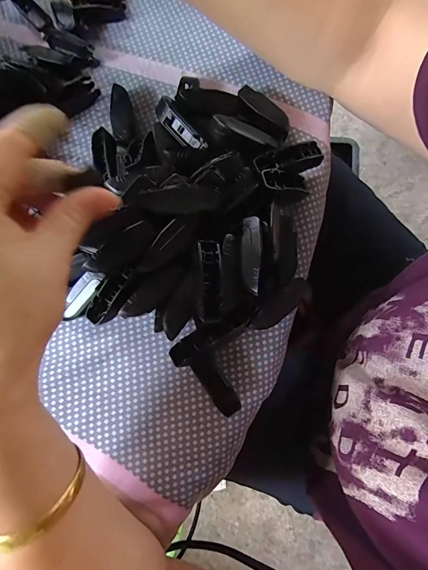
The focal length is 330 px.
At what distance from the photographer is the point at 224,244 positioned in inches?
9.15

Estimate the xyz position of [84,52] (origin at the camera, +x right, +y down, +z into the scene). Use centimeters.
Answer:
(-11.4, -20.6, 29.2)

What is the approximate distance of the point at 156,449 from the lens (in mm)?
241

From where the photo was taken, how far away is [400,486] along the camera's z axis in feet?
0.612

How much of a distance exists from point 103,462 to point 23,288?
6.45 inches

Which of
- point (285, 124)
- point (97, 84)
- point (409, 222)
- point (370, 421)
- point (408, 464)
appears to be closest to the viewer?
point (408, 464)

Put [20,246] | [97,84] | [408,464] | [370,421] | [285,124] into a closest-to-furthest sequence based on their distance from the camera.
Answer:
[20,246] < [408,464] < [370,421] < [285,124] < [97,84]

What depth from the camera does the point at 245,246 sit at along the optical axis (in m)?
0.232

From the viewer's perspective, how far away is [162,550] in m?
0.222

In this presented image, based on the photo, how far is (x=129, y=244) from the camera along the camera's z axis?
22.5 cm

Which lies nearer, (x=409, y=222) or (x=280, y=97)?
(x=280, y=97)

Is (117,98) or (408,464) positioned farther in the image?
(117,98)

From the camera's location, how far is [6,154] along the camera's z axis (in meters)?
0.140

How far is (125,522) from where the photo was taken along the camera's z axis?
21.1 cm

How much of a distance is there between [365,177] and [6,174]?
3.728 feet

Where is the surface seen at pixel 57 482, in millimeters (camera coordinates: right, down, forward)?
(-76, 96, 160)

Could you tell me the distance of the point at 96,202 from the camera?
0.551 ft

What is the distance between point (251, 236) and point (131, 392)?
0.147m

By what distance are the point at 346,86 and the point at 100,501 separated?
35.1 cm

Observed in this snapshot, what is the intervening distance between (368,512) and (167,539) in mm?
138

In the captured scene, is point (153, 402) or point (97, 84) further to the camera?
point (97, 84)

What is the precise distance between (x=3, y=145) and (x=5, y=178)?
0.047 feet

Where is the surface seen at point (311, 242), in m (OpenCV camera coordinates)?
(0.081, -0.035, 0.273)
